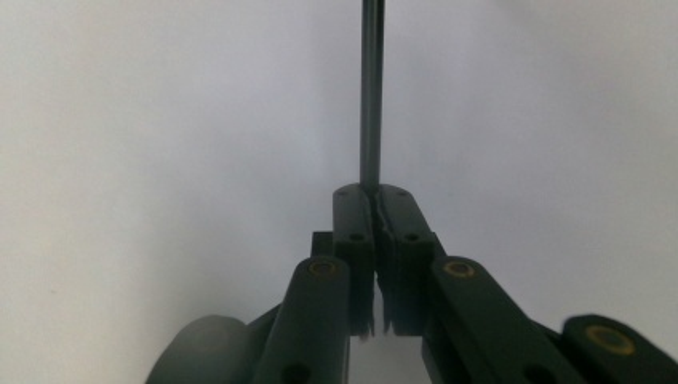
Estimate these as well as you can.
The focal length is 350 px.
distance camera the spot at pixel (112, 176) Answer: roughly 14.7 centimetres
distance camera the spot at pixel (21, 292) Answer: roughly 14.9 centimetres
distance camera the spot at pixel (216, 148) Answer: roughly 14.3 centimetres
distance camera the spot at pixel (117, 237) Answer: roughly 14.6 centimetres
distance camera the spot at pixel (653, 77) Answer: roughly 12.8 centimetres
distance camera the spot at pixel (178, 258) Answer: roughly 14.4 centimetres
